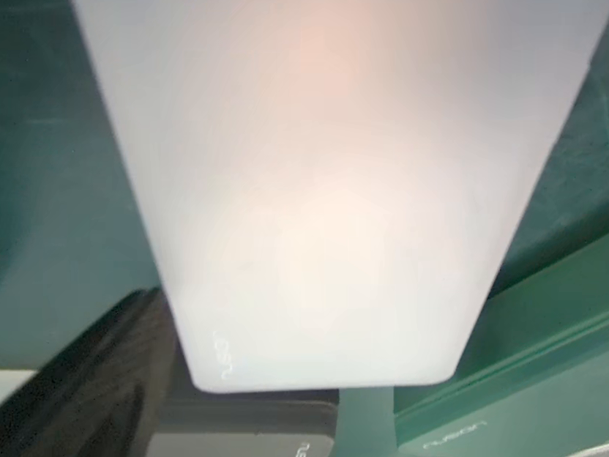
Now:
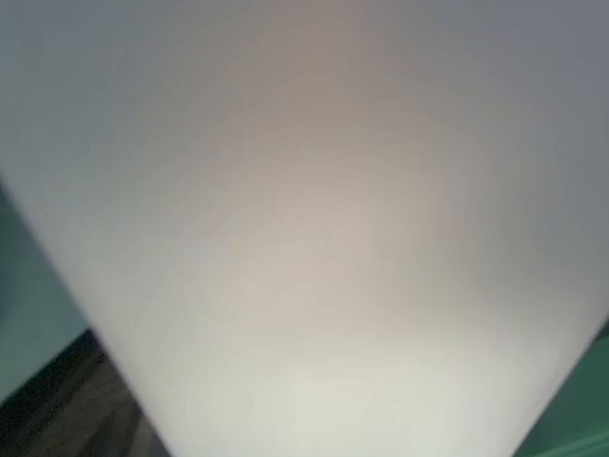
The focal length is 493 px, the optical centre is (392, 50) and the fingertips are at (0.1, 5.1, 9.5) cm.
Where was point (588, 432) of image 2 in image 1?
[539, 338]
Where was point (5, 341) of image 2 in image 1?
[26, 257]
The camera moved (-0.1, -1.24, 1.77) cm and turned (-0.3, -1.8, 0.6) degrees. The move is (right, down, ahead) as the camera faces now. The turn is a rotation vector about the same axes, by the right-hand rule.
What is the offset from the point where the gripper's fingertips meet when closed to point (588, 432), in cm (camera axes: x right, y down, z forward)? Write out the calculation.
In image 1: (539, 338)
Lens distortion: small
With the camera's turn undone = (539, 338) rotated by (0.3, 1.8, -0.6) degrees = (559, 336)
Parallax in y = 336 − 432 = -96 px
Pixels from centre = 336 − 50 = 286 px
Depth = (focal length × move down − pixels from centre × move ahead) ÷ parallax = (493 × (-1.24) − 286 × 1.77) ÷ (-96) = (-611.32 − 506.22) ÷ (-96) = -1117.54 ÷ (-96) = 11.6 cm
Right of the camera ≈ 4.7 cm
Down from the camera ≈ 8.4 cm
From the fingertips = (right, down, depth) − fingertips = (4.7, 8.4, 11.6) − (0.1, 5.1, 9.5) = (4.6, 3.3, 2.1) cm
Between the fingers? no
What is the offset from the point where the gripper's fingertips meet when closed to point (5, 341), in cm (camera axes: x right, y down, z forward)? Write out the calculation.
In image 1: (26, 257)
Lens distortion: small
With the camera's turn undone = (26, 257) rotated by (0.3, 1.8, -0.6) degrees = (52, 253)
Parallax in y = 253 − 341 = -88 px
Pixels from centre = 253 − 50 = 203 px
Depth = (focal length × move down − pixels from centre × move ahead) ÷ parallax = (493 × (-1.24) − 203 × 1.77) ÷ (-88) = (-611.32 − 359.31) ÷ (-88) = -970.63 ÷ (-88) = 11.0 cm
Right of the camera ≈ -8.7 cm
Down from the camera ≈ 6.1 cm
From the fingertips = (right, down, depth) − fingertips = (-8.7, 6.1, 11.0) − (0.1, 5.1, 9.5) = (-8.8, 1.0, 1.5) cm
Between the fingers? no
